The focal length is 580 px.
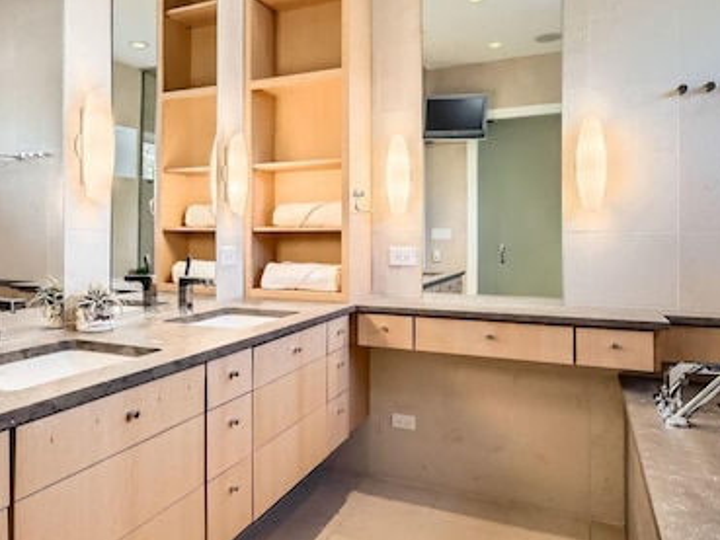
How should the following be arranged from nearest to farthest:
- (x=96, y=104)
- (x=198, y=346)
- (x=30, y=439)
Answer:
(x=30, y=439) < (x=198, y=346) < (x=96, y=104)

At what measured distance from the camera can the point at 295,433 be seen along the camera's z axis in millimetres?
2330

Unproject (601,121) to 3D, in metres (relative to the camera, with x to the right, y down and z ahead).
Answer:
(1.06, -0.67, 2.80)

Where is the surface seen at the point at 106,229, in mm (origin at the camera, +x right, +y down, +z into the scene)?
(-997, -161, 2170)

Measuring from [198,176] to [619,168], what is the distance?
192 centimetres

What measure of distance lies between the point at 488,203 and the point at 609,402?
3.59 ft

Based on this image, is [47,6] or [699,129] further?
[699,129]

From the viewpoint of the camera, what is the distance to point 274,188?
332 cm

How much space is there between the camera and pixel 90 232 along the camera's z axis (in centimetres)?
209

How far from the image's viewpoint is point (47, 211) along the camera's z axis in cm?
191

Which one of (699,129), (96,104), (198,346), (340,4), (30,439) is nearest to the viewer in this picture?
(30,439)

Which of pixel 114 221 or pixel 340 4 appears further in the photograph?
pixel 340 4

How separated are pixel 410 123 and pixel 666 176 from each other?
1.18 metres

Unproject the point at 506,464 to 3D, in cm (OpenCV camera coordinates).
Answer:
(69, 96, 300)

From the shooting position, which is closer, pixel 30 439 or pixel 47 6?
pixel 30 439

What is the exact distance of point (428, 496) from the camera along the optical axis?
9.90 ft

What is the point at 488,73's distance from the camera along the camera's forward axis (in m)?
3.07

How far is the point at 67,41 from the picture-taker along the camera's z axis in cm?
195

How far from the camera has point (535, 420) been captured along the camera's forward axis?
117 inches

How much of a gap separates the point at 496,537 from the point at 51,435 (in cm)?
210

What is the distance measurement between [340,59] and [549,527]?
2.52 m

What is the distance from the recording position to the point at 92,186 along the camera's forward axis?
2.07m

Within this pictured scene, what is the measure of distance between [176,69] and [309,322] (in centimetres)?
137
